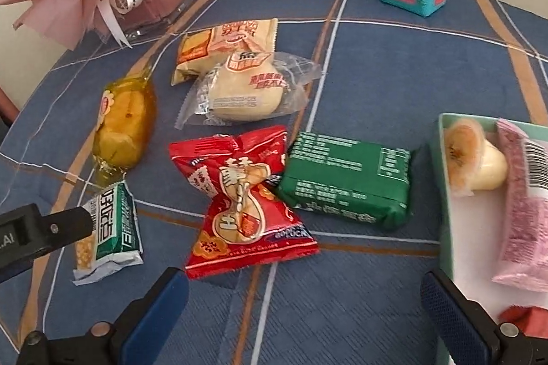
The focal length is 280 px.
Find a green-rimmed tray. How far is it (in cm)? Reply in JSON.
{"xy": [443, 213], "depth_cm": 13.6}
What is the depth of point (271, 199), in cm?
14.6
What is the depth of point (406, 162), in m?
0.15
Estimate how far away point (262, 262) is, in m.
0.14
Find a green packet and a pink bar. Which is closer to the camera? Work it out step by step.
Green packet: at (347, 181), depth ≈ 14.6 cm
Pink bar: at (532, 213), depth ≈ 11.0 cm
Compare the depths: 11.0 < 14.6
Answer: pink bar
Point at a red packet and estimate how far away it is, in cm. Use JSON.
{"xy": [243, 199], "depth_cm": 13.2}
